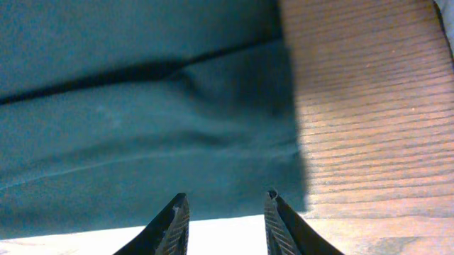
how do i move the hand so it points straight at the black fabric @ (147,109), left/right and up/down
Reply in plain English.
Aiming the tool tip at the black fabric @ (147,109) without moving forward requires 5.5 cm left and 1.5 cm up.

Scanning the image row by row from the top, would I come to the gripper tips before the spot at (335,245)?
Yes.

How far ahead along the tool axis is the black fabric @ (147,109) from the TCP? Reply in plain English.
The remaining forward travel before the fingers are even with the black fabric @ (147,109) is 7.9 cm.

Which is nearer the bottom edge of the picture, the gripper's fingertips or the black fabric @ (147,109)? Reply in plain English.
The gripper's fingertips are closer to the bottom edge than the black fabric @ (147,109).

